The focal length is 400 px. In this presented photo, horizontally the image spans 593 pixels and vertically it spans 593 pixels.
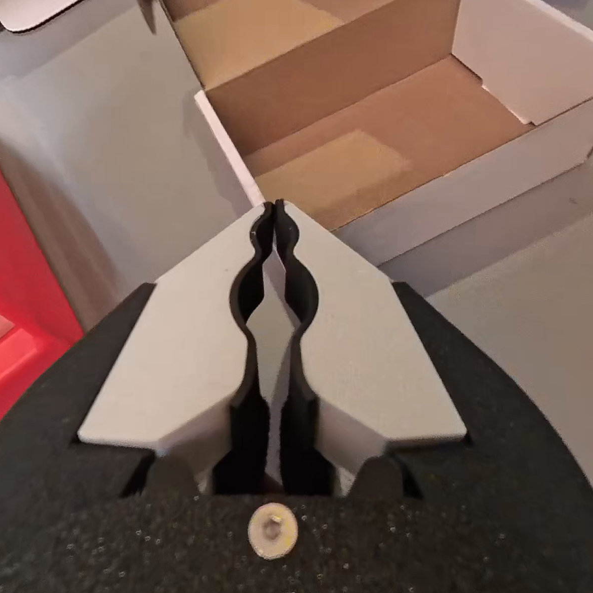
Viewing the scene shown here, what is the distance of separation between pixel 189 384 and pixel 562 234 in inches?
7.16

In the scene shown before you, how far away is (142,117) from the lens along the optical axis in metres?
0.266

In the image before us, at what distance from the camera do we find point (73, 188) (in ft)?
0.824

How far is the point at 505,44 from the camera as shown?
0.632 ft

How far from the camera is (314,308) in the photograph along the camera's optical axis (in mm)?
98

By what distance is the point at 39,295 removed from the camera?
172 mm

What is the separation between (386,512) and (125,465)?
0.038 meters

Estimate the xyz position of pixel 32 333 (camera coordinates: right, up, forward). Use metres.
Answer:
(-0.096, -0.012, 0.144)

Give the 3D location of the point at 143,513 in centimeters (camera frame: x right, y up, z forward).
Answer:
(-2.0, -2.7, 5.4)

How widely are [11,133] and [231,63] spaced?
20.9 centimetres

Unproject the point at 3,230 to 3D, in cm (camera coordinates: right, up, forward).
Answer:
(-13.9, 3.2, 18.1)

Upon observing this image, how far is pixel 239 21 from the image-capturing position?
19.7 centimetres

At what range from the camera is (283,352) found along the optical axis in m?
0.187

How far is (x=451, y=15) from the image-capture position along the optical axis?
0.207m

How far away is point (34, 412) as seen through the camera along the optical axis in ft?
0.225
